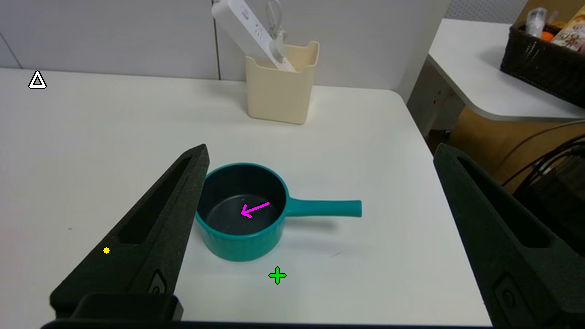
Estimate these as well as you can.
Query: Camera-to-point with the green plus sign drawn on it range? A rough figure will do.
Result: 0.35m
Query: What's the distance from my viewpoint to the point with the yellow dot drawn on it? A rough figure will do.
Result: 0.07m
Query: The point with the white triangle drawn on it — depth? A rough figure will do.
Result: 0.58m
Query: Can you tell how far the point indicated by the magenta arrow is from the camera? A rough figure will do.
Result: 0.40m
